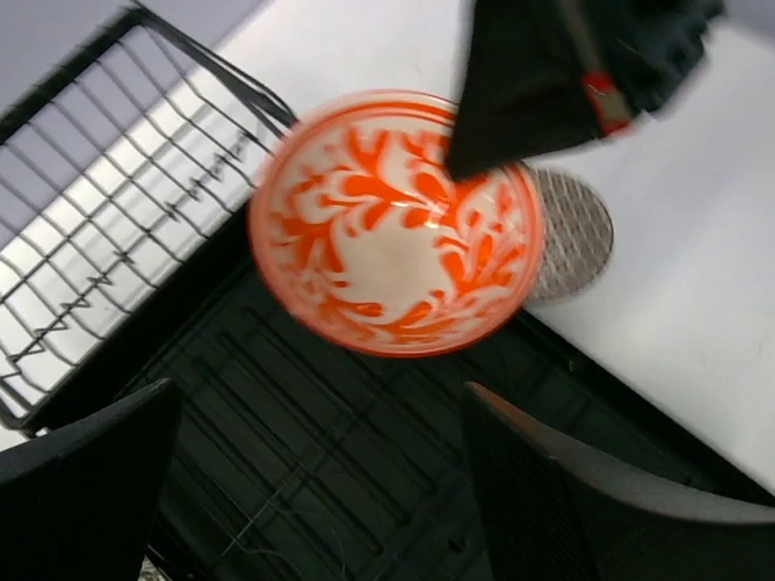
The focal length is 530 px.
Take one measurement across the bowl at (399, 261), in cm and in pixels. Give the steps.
True size ≈ 11.7 cm
Opposite edges: (288, 135), (501, 324)
Size in pixels = √((501 - 288)² + (324 - 135)²) = 285 px
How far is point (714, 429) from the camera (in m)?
0.40
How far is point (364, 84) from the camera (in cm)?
55.2
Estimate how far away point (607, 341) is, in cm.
43.5
